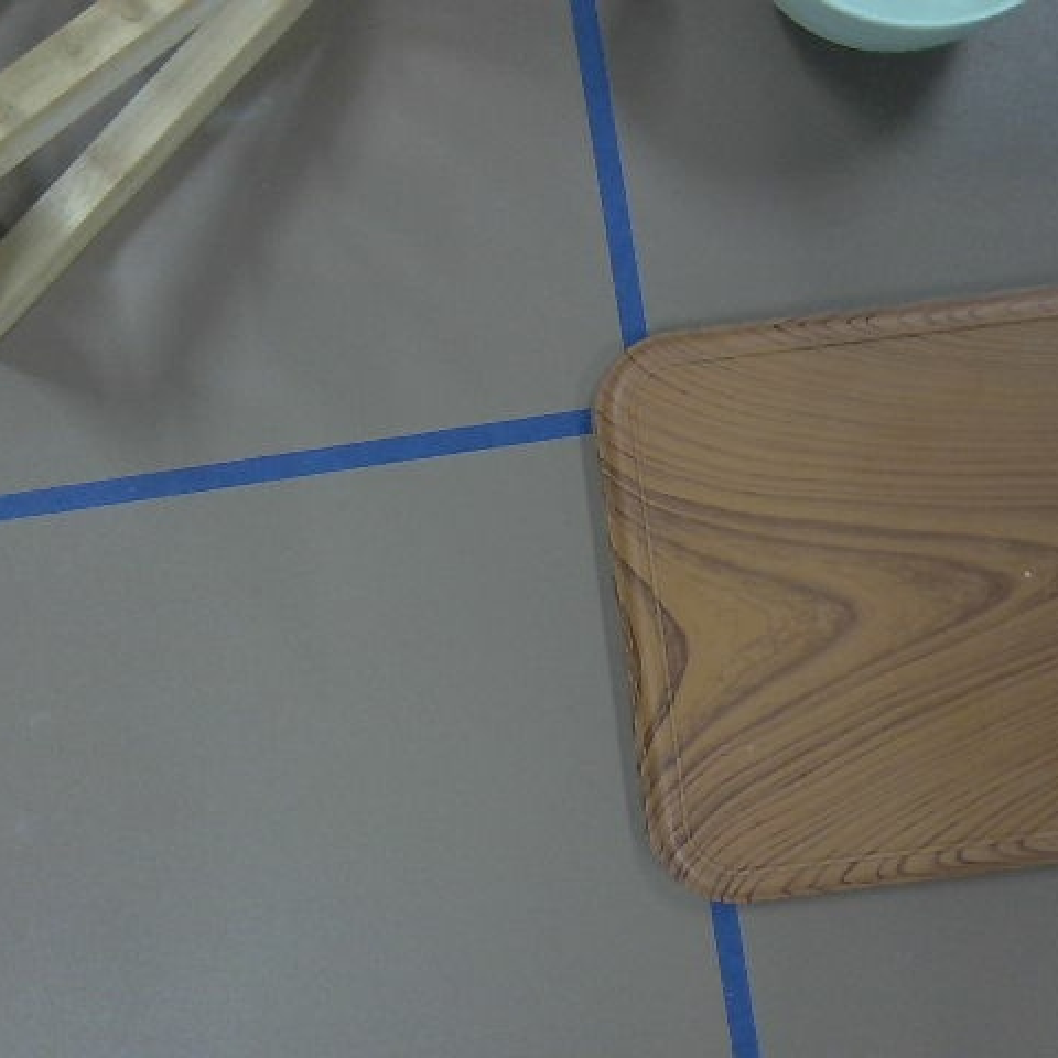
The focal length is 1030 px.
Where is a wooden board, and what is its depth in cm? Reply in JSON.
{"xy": [913, 538], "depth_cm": 38.6}
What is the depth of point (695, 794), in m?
0.382
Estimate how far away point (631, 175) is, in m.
0.406
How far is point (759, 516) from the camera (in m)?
0.387
